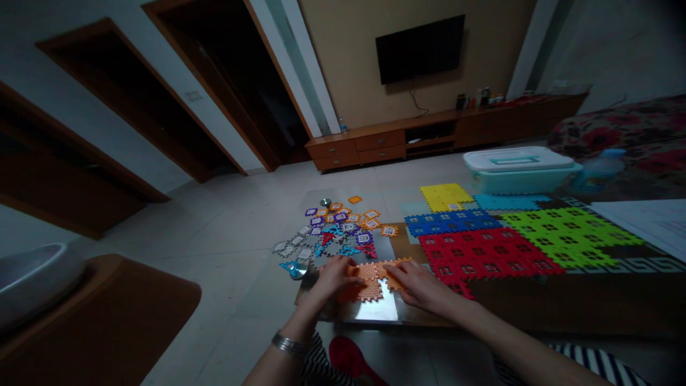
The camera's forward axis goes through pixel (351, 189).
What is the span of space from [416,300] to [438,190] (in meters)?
0.505

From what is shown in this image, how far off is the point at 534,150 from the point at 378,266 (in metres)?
0.757

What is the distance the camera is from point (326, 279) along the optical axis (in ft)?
1.078

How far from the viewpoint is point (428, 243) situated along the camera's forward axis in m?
0.464

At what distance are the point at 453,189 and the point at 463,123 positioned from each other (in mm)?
1344

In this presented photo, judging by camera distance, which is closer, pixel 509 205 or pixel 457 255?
pixel 457 255

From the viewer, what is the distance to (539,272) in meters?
0.347

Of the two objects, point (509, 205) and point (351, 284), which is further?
point (509, 205)

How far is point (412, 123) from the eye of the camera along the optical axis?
80.18 inches

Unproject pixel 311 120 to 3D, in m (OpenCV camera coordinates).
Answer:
(-0.450, -1.028, 1.904)

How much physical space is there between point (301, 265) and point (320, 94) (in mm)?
1995

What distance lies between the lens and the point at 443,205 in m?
0.591

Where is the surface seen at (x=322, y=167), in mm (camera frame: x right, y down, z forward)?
(-339, -338, 1968)

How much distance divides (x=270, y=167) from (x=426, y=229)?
8.773ft

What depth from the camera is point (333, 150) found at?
5.971 feet

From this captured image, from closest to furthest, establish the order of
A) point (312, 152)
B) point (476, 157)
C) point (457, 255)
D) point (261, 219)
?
point (457, 255), point (476, 157), point (261, 219), point (312, 152)

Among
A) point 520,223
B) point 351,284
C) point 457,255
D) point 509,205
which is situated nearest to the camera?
point 351,284

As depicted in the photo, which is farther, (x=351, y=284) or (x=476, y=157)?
(x=476, y=157)

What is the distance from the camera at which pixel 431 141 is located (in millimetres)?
1770

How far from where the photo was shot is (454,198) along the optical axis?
61.4cm

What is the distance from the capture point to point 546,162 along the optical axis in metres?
0.523

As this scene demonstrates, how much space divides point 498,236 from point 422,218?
191 millimetres

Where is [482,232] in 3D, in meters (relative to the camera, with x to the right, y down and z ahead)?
(0.360, 0.153, 0.465)
